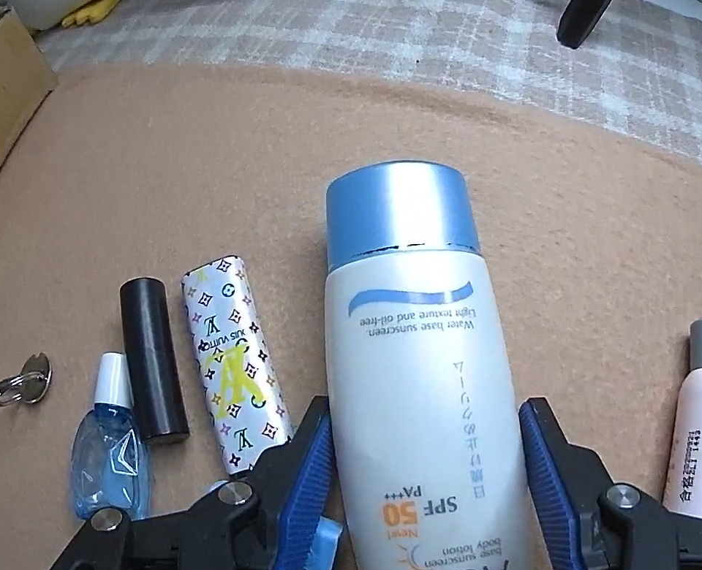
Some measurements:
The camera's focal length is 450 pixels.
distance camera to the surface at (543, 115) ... 0.16 meters
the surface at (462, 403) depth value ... 0.10 meters
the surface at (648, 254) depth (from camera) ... 0.13 meters
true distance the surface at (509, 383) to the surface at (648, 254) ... 0.08 meters
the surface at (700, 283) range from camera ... 0.13 meters
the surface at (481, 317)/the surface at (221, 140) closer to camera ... the surface at (481, 317)
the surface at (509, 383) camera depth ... 0.10 meters
